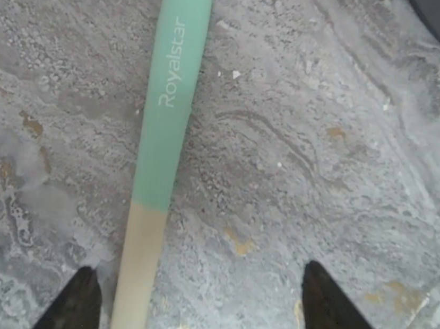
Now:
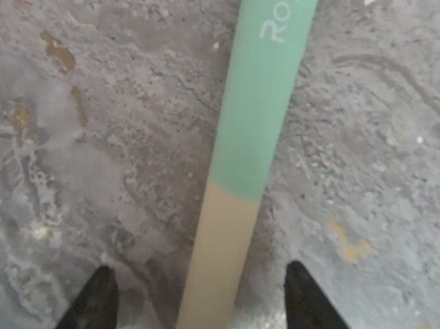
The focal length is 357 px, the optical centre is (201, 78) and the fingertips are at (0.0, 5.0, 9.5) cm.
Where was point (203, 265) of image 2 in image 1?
[130, 260]
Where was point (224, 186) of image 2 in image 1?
[142, 202]
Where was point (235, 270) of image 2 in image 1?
[153, 264]
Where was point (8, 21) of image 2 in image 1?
out of view
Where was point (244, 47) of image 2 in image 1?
[149, 112]
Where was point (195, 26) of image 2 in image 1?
[122, 100]
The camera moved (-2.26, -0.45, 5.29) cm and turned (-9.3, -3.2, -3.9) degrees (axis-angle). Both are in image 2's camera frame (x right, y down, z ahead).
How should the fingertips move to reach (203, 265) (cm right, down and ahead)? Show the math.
In image 1: (130, 260)
Lens distortion: small
Without the rotation = (130, 260) rotated by (9.3, 3.2, 3.9) degrees = (145, 187)
Disparity in y = 187 - 265 = -78 px
Pixels from centre = 187 - 78 = 109 px
Depth = (focal length · move down - pixels from centre · move ahead) / disparity = (357 · (-0.45) - 109 · 5.29) / (-78) = (-160.65 - 576.61) / (-78) = -737.26 / (-78) = 9.5 cm
Right of the camera ≈ 0.0 cm
Down from the camera ≈ 4.6 cm
From the fingertips = (right, down, depth) - fingertips = (0.0, 4.6, 9.5) - (0.0, 5.0, 9.5) = (0.0, -0.4, 0.0) cm
Between the fingers? yes
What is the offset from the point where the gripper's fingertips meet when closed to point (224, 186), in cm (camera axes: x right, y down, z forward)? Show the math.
In image 1: (142, 202)
Lens distortion: small
Without the rotation = (142, 202) rotated by (9.3, 3.2, 3.9) degrees = (158, 136)
Disparity in x = 158 - 224 = -66 px
Pixels from centre = 158 - 201 = -43 px
Depth = (focal length · move right - pixels from centre · move ahead) / disparity = (357 · (-2.26) - (-43) · 5.29) / (-66) = (-806.82 - (-227.47)) / (-66) = -579.35 / (-66) = 8.8 cm
Right of the camera ≈ 0.6 cm
Down from the camera ≈ 2.5 cm
From the fingertips = (right, down, depth) - fingertips = (0.6, 2.5, 8.8) - (0.0, 5.0, 9.5) = (0.6, -2.5, -0.7) cm
Between the fingers? no
